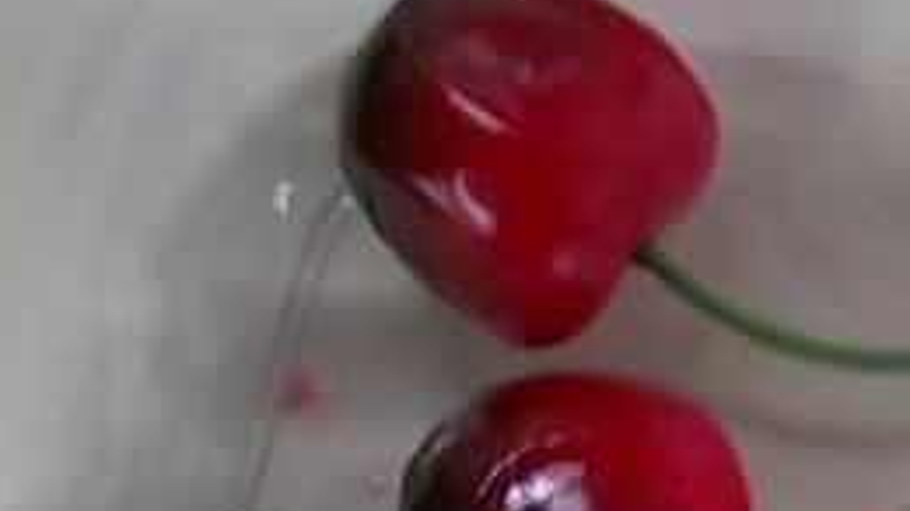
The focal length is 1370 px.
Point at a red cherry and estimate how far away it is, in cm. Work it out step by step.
Location: (523, 131)
Endpoints: (381, 25), (642, 243)
Span in pixels = sqrt((642 - 381)**2 + (243 - 25)**2) = 340 px
Real span ~ 2.7 cm
Distance from the camera = focal length * real span / span in pixels = 1370 * 2.7 / 340 = 10.9 cm
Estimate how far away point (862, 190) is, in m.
0.132
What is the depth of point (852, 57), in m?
0.131
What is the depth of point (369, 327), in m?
0.130
